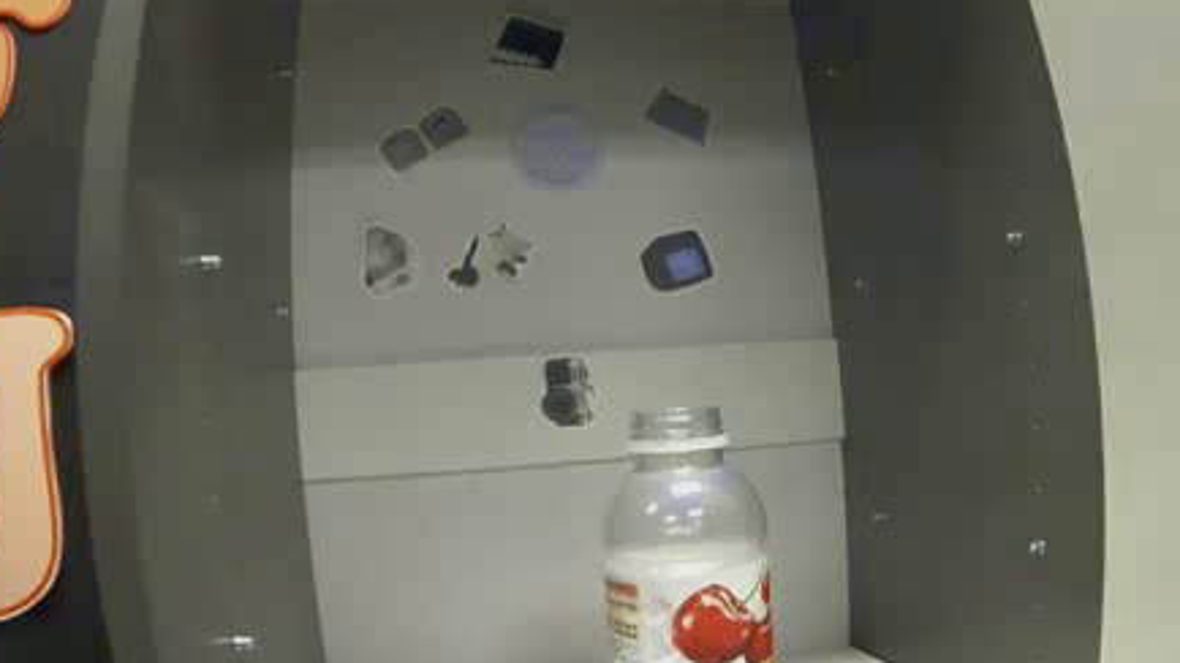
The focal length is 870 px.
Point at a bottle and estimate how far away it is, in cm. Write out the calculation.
Location: (681, 531)
Endpoints: (609, 631), (772, 621)
Span in the image = sqrt((772 - 609)^2 + (631 - 621)^2) = 163 px
Real span: about 6.0 cm
Depth = focal length * real span / span in the image = 870 * 6.0 / 163 = 32.0 cm
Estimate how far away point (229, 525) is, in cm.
32.8
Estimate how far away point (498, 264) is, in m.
0.537
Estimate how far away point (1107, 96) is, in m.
0.282
